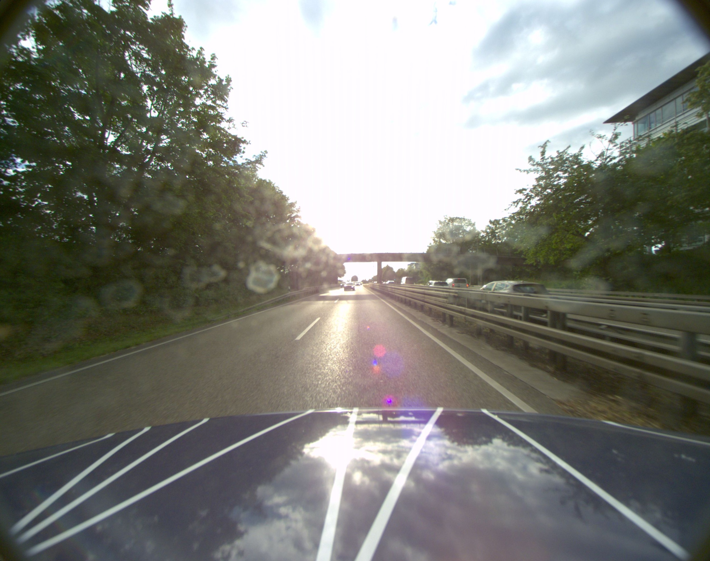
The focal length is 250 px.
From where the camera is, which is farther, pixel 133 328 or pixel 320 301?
pixel 320 301

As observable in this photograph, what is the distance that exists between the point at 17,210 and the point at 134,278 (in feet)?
15.7

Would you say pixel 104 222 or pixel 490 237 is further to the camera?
pixel 490 237

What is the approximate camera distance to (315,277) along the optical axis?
211 ft

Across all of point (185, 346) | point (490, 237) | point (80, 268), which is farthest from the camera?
point (490, 237)

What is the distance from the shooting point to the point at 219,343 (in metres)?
7.04

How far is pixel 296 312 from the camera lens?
13.5 meters

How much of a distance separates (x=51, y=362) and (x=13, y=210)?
21.3 feet

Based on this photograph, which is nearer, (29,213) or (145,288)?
(29,213)

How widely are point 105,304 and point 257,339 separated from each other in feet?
26.3

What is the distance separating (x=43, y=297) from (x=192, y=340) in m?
6.12

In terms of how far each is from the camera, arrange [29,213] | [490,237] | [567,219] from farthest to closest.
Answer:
[490,237] → [567,219] → [29,213]

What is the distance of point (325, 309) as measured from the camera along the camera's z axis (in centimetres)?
1492

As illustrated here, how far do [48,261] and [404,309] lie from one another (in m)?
14.8

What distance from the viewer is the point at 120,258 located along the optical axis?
11531 millimetres

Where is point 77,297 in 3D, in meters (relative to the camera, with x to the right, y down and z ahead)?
(-10.50, 0.55, 9.40)

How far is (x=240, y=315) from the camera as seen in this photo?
12.8 metres

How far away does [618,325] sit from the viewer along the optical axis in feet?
9.29

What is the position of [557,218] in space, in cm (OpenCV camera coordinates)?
(1189, -382, 1475)

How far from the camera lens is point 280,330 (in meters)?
8.76

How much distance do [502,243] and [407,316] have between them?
136 ft

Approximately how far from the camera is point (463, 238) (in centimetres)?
4779

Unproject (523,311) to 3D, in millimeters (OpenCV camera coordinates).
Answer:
(3005, 502, 4477)
